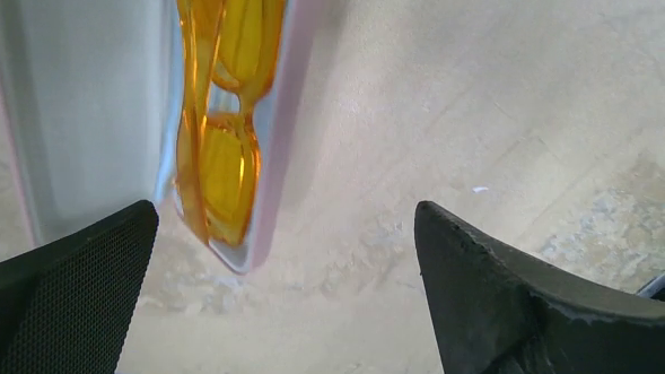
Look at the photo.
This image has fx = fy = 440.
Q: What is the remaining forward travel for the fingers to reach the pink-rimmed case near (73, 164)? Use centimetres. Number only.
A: 8
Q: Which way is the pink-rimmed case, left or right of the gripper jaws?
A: left
